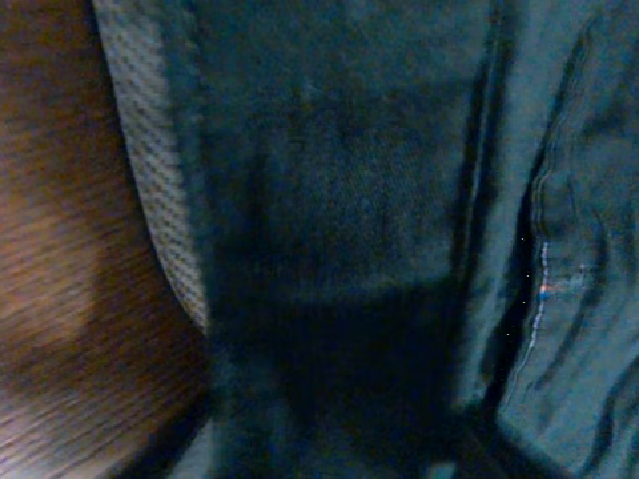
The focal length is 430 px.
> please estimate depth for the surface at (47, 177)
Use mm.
The depth is 77 mm.
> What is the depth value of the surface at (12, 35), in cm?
Roughly 7.1 cm from the viewpoint.
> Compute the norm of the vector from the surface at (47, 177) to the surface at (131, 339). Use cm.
They're about 3.6 cm apart.
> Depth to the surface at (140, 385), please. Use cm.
9.4 cm.
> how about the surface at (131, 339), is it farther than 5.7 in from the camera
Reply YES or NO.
NO
